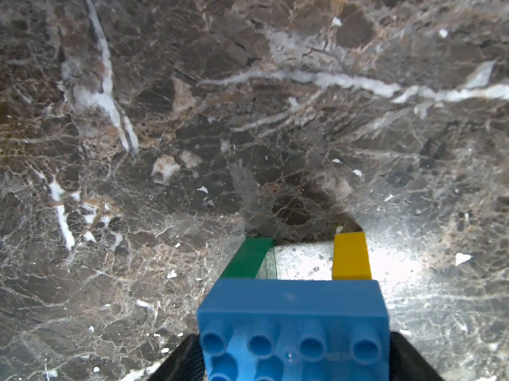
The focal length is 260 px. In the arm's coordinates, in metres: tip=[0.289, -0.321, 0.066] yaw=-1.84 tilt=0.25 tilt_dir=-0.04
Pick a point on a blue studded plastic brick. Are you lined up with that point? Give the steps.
Blue studded plastic brick: at (292, 335)
Going straight down, the gripper lands at: (289, 343)
Offset right in the image ≈ 0.002 m
Offset up in the image ≈ 0.013 m
Image right, in the arm's axes = (cos(yaw), sin(yaw)) = (cos(-1.84), sin(-1.84)) = (-0.266, -0.964)
Image up, in the arm's axes = (-sin(yaw), cos(yaw)) = (0.964, -0.266)
Move = offset right · image right + offset up · image up = 0.002 · (-0.266, -0.964) + 0.013 · (0.964, -0.266) = (0.012, -0.005) m
Goal = tip + move = (0.289, -0.321) + (0.012, -0.005) = (0.301, -0.326) m
Length of the move = √(0.012² + (-0.005)²) = 0.013 m
Lined up (within 0.02 m)? 0.013 < 0.02, so yes
